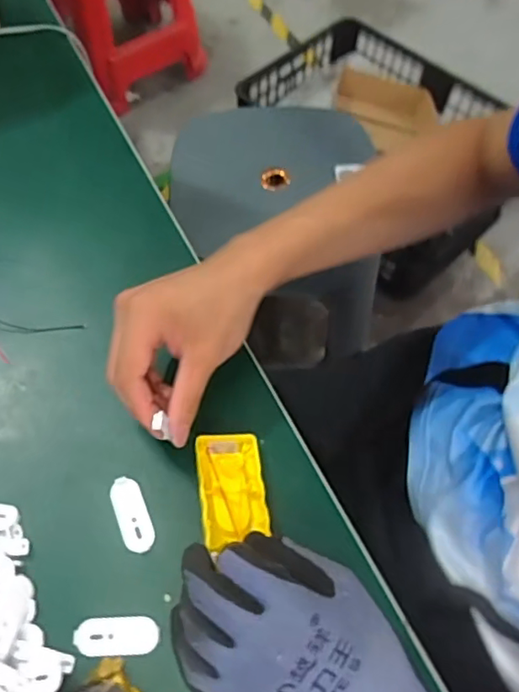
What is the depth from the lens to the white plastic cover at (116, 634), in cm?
34.7
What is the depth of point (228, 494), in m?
0.369
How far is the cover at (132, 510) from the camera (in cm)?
38.2
